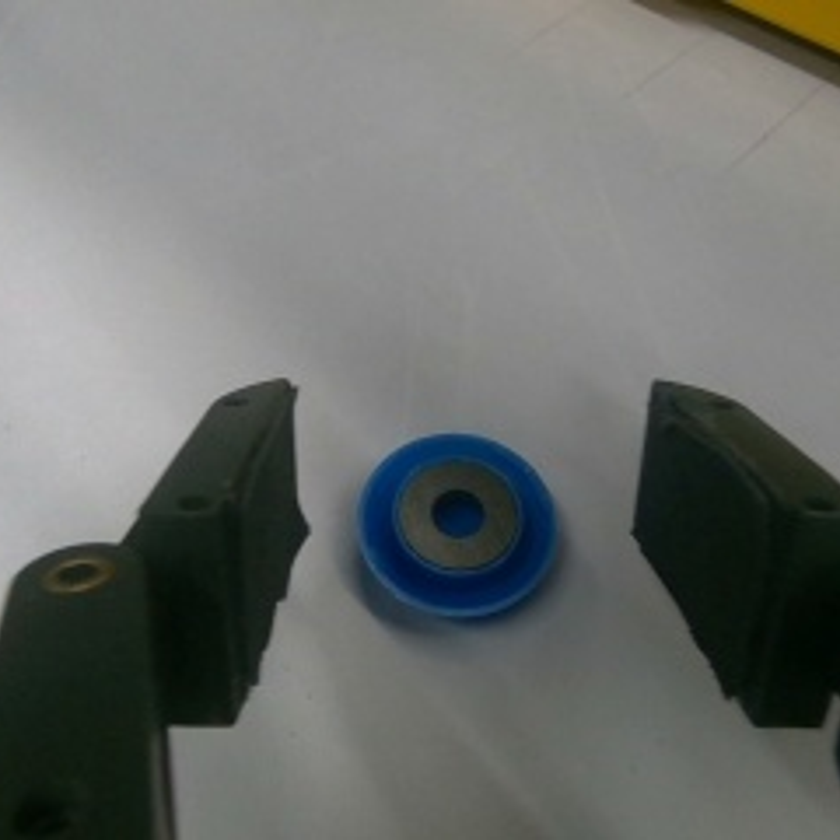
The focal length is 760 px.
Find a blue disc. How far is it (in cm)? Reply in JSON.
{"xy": [456, 530], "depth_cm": 11.3}
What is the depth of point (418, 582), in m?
0.108
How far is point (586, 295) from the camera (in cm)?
14.5
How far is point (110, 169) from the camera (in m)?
0.163
